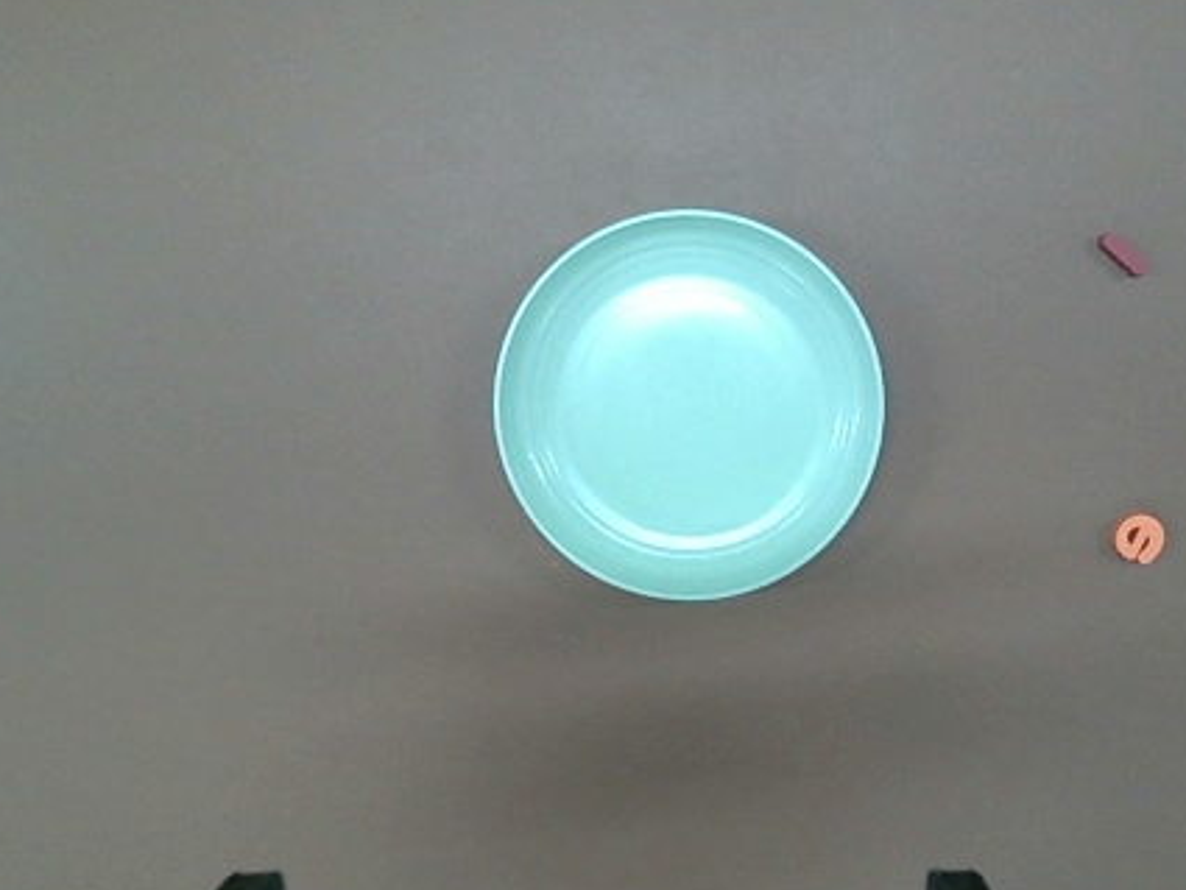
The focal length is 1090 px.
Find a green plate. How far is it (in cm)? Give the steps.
Pixel: (690, 403)
Edges: (495, 404), (883, 404)
Size in pixels = 883 - 495 = 388 px
True size ≈ 19.6 cm
Depth = focal length · true size / size in pixels = 1090 · 19.6 / 388 = 55.1 cm
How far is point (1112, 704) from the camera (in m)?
0.589
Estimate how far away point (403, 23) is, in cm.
54.6
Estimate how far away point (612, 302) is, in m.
0.559
